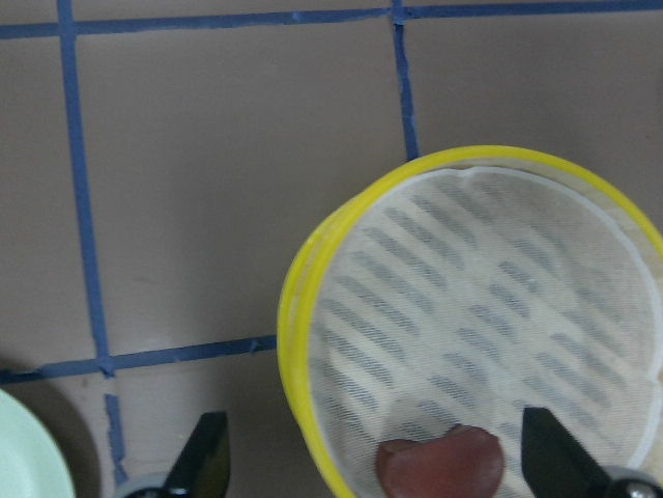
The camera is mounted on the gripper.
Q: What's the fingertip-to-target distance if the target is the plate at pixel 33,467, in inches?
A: 11.4in
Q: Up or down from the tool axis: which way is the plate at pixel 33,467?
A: down
